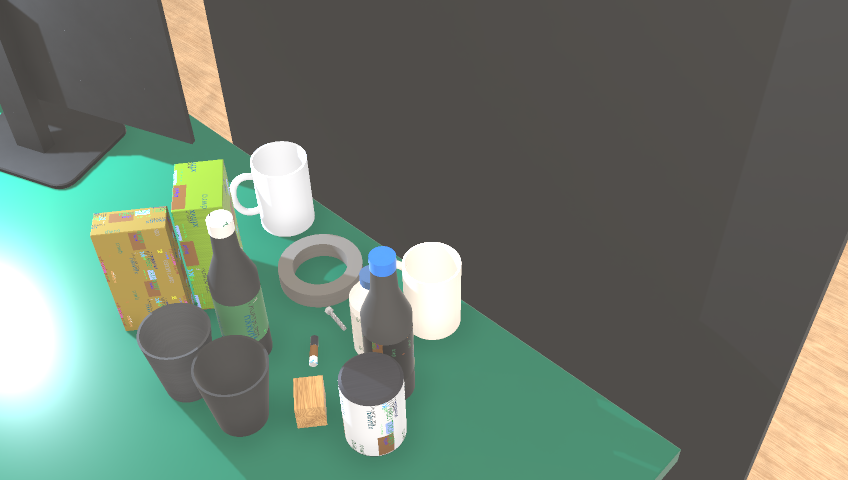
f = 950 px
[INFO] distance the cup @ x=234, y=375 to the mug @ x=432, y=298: 26cm.
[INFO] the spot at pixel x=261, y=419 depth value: 113cm.
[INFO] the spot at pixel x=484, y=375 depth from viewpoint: 120cm.
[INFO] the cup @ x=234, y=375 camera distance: 116cm.
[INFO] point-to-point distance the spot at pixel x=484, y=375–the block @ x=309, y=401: 22cm.
